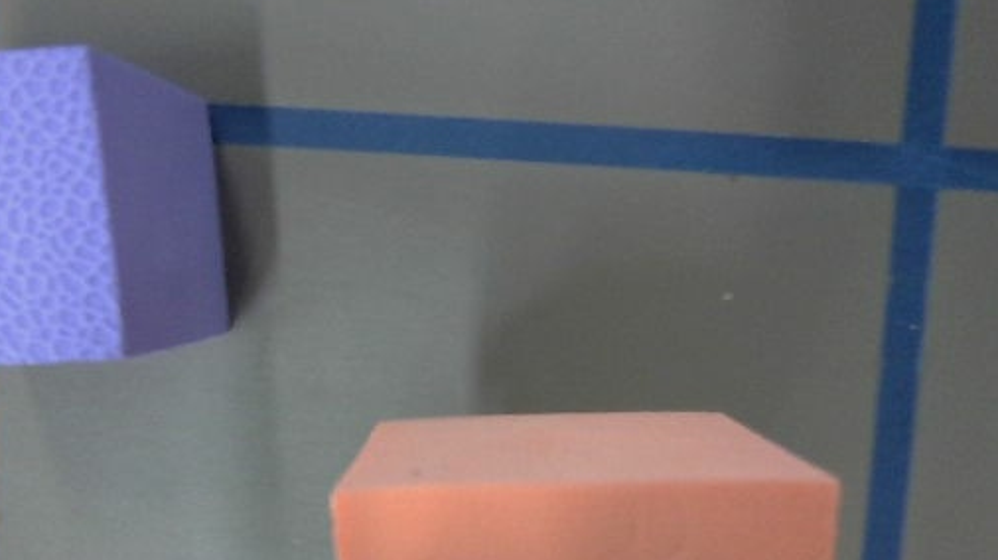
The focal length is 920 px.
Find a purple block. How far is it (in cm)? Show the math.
Location: (36, 200)
Endpoints: (28, 51), (40, 362)
Apparent size = √((40 - 28)² + (362 - 51)²) = 311 px
Physical size ≈ 5.8 cm
Depth = focal length × physical size / apparent size = 920 × 5.8 / 311 = 17.2 cm
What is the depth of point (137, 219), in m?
0.184
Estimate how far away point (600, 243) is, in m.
0.230
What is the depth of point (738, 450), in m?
0.143
